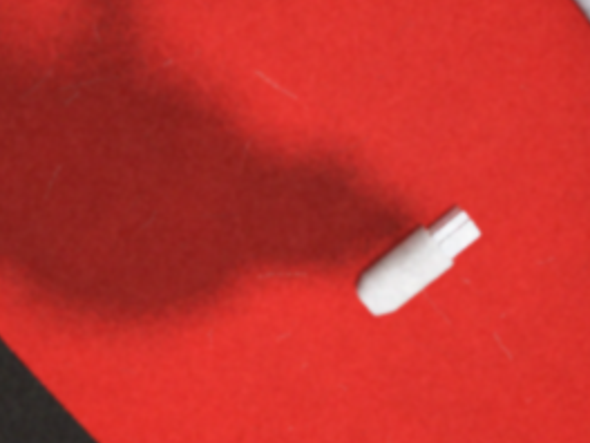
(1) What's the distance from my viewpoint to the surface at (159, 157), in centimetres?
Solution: ~24.1 cm
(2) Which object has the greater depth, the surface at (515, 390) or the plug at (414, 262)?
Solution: the surface at (515, 390)
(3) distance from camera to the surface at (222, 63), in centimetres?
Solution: ~23.2 cm
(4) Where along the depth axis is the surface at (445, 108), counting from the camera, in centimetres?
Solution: ~24.4 cm
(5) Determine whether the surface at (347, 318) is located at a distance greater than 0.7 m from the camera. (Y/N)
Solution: N
